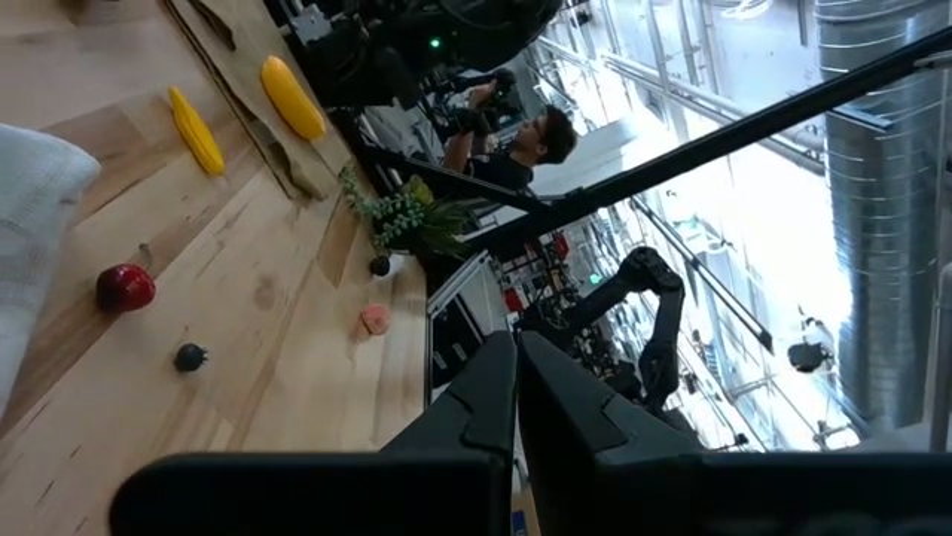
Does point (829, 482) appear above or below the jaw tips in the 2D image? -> below
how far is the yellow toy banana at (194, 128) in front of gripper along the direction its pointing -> 0.262 metres
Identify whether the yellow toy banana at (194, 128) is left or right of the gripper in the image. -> left
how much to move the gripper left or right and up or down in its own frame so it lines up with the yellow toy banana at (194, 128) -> 0.216 metres left, 0.035 metres up
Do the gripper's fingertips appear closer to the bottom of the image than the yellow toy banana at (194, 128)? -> yes
